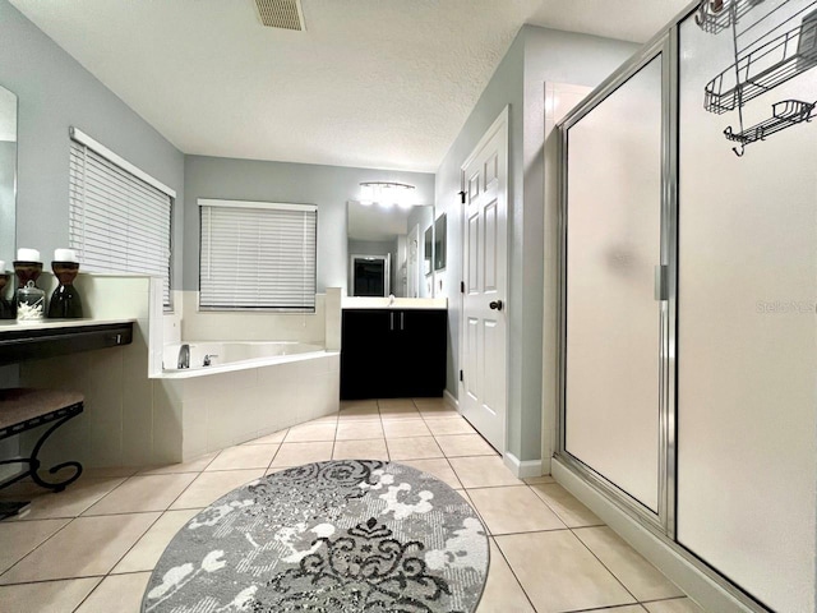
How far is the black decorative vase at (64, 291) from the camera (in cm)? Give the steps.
Endpoints: (66, 262), (65, 319)
Actual size ≈ 28.0 cm
Size in the image = √((66 − 65)² + (319 − 262)²) = 57 px
Focal length ≈ 340 px
Depth = focal length × actual size ÷ size in the image = 340 × 28.0 ÷ 57 = 167.0 cm
